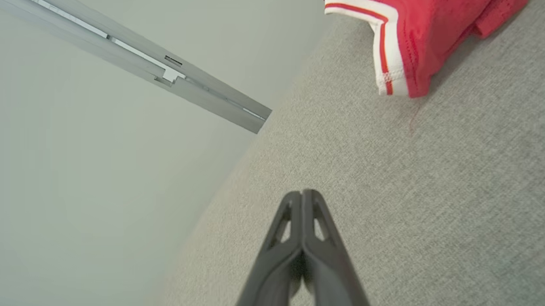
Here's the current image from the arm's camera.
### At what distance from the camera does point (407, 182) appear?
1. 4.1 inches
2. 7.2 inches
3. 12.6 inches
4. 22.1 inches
2. 7.2 inches

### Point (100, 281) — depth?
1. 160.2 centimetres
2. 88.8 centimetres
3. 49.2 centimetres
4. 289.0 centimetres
2. 88.8 centimetres

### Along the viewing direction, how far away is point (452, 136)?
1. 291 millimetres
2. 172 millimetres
2. 172 millimetres

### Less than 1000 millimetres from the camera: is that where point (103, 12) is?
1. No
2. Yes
2. Yes

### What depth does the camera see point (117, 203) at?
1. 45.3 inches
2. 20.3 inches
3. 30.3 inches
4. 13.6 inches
3. 30.3 inches

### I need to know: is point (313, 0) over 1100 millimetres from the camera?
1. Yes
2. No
2. No

